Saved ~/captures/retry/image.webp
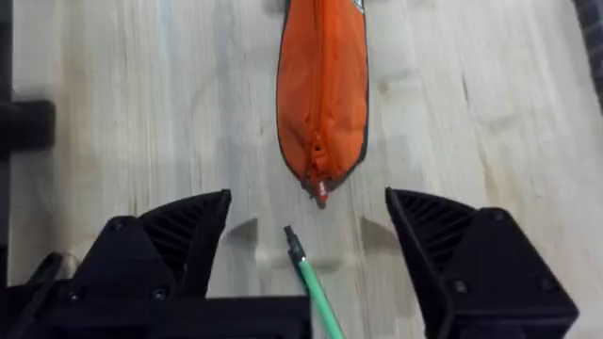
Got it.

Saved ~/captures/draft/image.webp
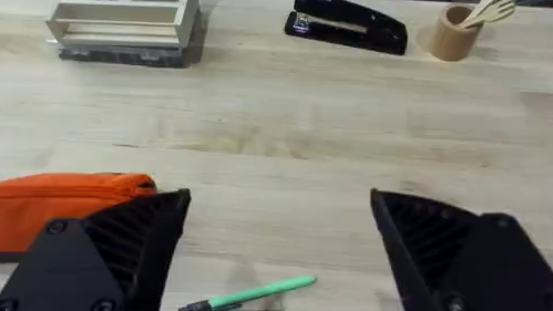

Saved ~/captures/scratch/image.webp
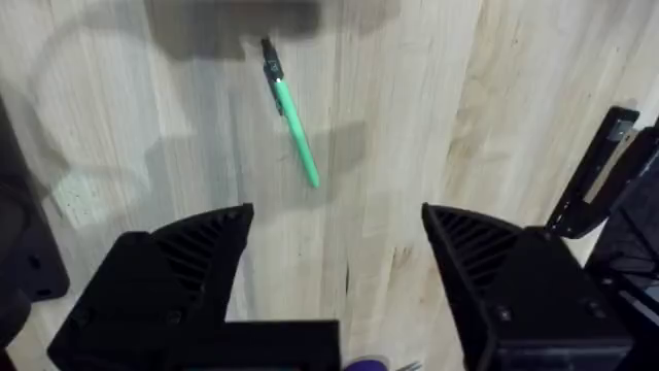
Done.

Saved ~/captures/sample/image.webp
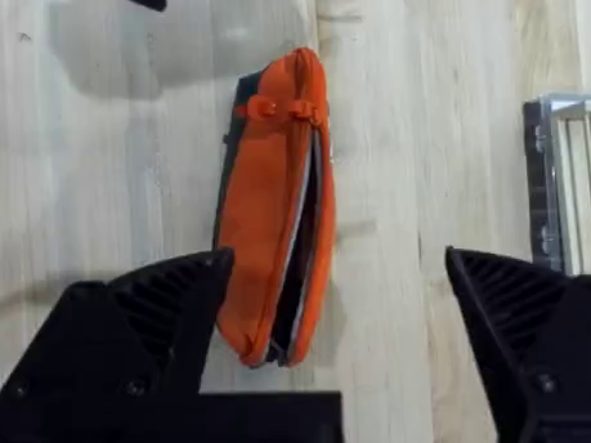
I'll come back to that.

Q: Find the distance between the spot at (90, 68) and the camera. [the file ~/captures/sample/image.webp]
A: 36.1 cm
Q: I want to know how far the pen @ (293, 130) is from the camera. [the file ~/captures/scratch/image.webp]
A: 33.7 cm
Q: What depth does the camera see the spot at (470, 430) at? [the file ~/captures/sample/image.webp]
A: 45.1 cm
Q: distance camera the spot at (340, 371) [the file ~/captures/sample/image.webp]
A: 41.3 cm
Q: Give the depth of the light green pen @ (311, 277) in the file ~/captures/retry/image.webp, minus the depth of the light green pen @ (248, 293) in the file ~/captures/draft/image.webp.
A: -11.4 cm
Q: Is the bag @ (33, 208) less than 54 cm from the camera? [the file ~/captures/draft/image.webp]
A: yes
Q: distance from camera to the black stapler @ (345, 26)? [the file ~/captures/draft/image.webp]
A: 59.8 cm
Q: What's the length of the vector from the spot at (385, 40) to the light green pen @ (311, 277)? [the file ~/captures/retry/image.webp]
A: 25.2 cm
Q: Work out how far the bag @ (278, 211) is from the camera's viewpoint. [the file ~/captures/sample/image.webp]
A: 32.2 cm
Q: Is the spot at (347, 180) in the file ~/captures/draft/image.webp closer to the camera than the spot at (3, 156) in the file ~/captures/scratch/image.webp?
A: no
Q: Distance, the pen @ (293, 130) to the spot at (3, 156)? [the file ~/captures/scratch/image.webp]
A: 21.6 cm
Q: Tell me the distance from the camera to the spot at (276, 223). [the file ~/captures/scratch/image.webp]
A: 38.7 cm
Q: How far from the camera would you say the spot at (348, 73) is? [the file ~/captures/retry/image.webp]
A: 27.2 cm
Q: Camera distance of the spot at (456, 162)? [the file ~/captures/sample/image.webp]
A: 45.6 cm
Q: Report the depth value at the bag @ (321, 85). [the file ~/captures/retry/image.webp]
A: 25.8 cm
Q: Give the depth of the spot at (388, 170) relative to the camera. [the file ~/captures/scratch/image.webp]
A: 40.0 cm
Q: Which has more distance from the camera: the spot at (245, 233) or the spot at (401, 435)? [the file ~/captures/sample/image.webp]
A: the spot at (401, 435)
